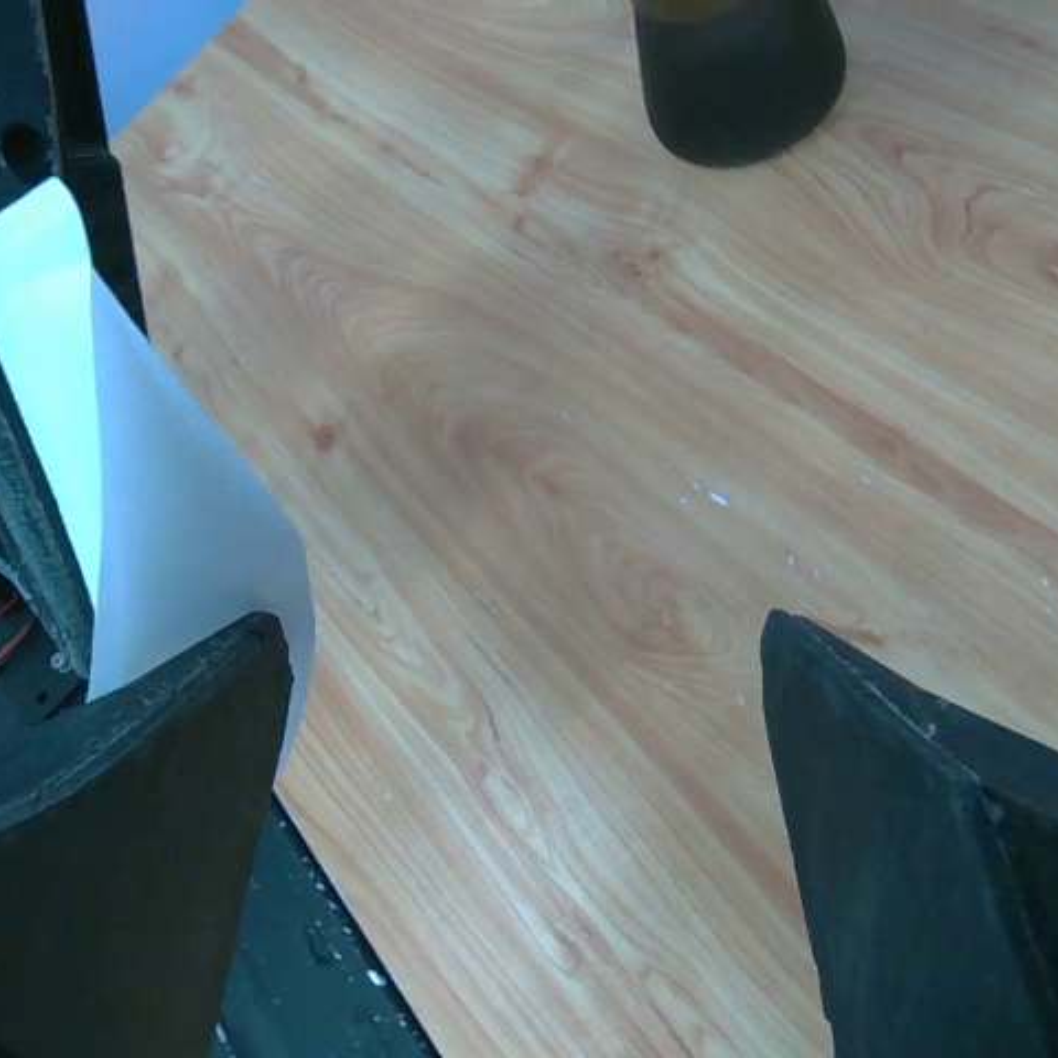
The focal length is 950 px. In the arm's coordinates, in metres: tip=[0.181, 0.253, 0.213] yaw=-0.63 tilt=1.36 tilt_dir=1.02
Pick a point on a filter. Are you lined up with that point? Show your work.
Filter: pixel (164, 497)
Going straight down, the gripper lands at: (738, 828)
Offset right in the image ≈ -0.028 m
Offset up in the image ≈ 0.010 m
Image right, in the arm's axes = (cos(yaw), sin(yaw)) = (cos(-0.63), sin(-0.63)) = (0.808, -0.589)
Image up, in the arm's axes = (-sin(yaw), cos(yaw)) = (0.589, 0.808)
Move = offset right × image right + offset up × image up = -0.028 × (0.808, -0.589) + 0.010 × (0.589, 0.808) = (-0.017, 0.025) m
Goal = tip + move = (0.181, 0.253) + (-0.017, 0.025) = (0.164, 0.278) m
Length of the move = √((-0.017)² + 0.025²) = 0.030 m
Lined up (within 0.02 m)? 0.030 ≥ 0.02, so no
